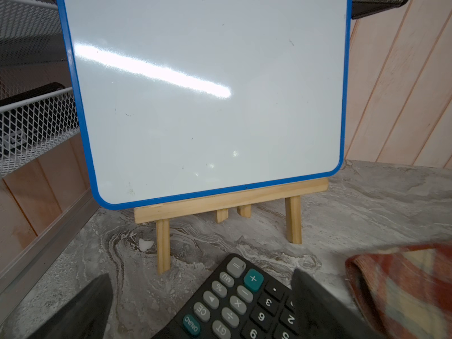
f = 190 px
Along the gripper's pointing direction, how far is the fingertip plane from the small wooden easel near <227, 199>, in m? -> Approximately 0.105 m
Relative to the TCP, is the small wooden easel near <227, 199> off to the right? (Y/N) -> Y
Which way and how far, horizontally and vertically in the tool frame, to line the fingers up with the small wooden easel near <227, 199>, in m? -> 0.029 m to the right, 0.026 m down
